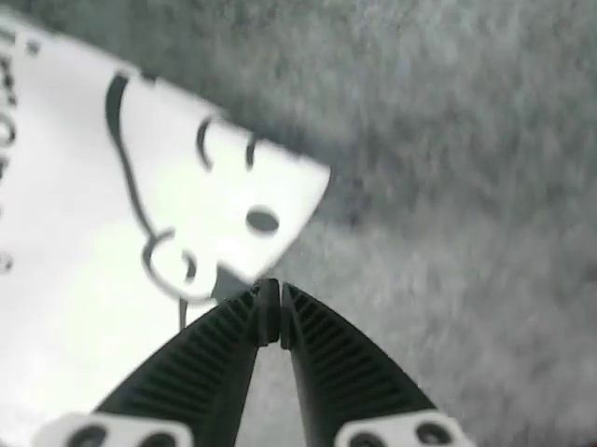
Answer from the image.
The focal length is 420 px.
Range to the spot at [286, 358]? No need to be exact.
18 cm, roughly.
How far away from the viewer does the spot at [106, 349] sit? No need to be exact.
The camera is 16 cm from the spot at [106, 349].
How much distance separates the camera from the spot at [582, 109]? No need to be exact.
Maybe 13 cm.
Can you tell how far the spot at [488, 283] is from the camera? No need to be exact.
Close to 16 cm.
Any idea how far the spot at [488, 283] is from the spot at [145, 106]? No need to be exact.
Roughly 13 cm in a straight line.
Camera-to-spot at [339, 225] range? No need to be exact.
Estimated at 15 cm.
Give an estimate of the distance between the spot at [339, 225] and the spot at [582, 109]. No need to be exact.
Just about 8 cm.
